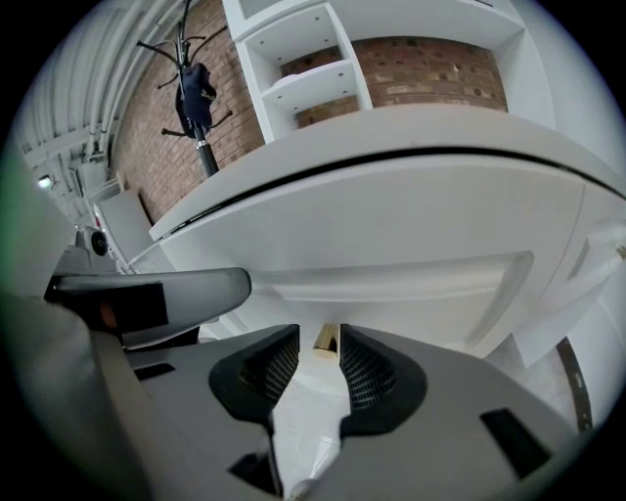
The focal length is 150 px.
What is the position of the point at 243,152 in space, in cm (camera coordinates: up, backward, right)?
(53.9, -67.1, -40.3)

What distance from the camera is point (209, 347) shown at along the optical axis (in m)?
0.056

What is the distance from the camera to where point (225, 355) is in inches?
2.14

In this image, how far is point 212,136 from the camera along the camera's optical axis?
0.639 m

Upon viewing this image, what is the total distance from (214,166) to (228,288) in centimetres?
57.4

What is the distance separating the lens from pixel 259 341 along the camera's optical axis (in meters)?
0.073

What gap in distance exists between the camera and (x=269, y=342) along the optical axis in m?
0.074

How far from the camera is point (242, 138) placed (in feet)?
2.061

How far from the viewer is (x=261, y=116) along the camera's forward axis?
312mm

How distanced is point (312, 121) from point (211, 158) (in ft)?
1.457

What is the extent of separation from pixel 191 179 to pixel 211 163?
73.2 centimetres

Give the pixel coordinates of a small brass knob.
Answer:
[326, 338]

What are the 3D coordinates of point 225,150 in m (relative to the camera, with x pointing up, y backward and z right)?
(0.583, -0.679, -0.530)

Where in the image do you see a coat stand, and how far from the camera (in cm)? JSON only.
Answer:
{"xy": [204, 155], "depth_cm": 39.3}

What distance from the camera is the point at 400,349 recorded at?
0.214ft
